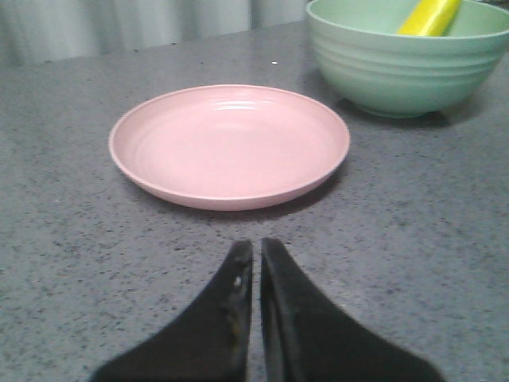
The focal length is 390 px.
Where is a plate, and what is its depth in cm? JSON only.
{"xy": [219, 147], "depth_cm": 35.0}
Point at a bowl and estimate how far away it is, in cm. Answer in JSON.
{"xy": [396, 76], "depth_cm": 33.3}
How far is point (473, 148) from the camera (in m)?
0.355
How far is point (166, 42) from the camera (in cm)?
63.9
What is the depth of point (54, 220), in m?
0.274
